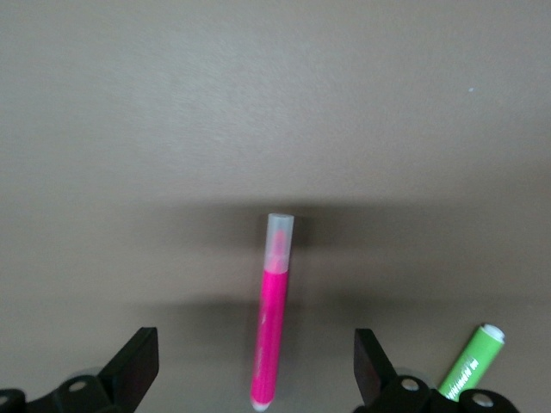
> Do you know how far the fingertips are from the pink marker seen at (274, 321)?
4.8 cm
